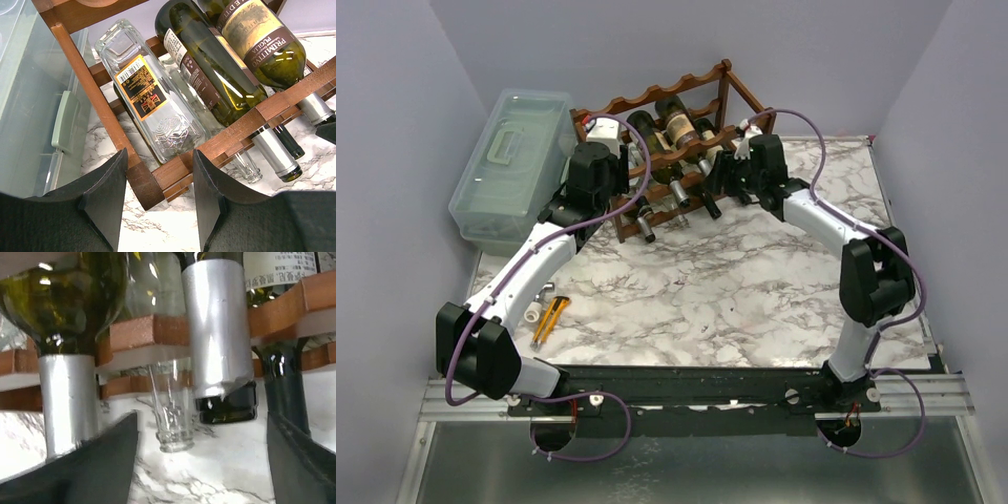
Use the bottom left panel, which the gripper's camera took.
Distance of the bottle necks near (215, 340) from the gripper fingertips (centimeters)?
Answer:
3.6
